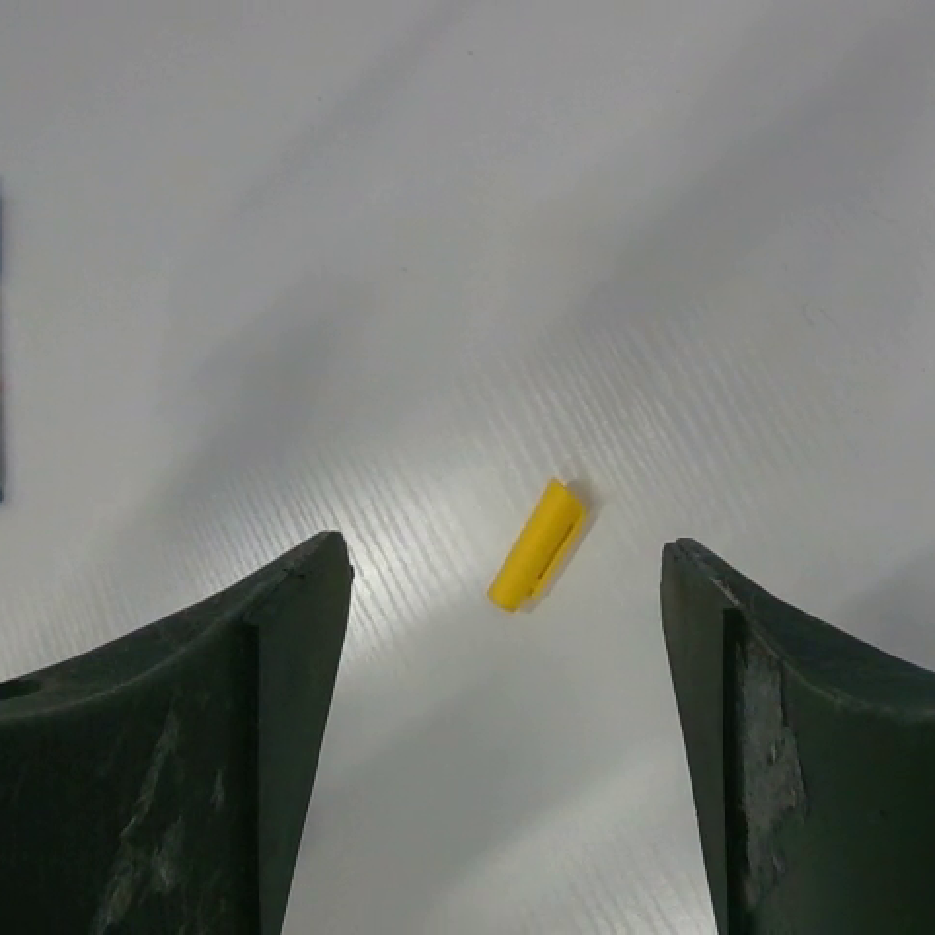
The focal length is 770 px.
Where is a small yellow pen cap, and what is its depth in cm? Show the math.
Pixel: (556, 521)
Edges: (507, 609), (572, 493)
Apparent size = √((572 - 507)² + (609 - 493)²) = 133 px
Actual size ≈ 4.1 cm
Distance = focal length × actual size / apparent size = 770 × 4.1 / 133 = 23.7 cm
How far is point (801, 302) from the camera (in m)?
0.223
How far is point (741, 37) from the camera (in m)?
0.239
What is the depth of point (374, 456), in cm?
26.0
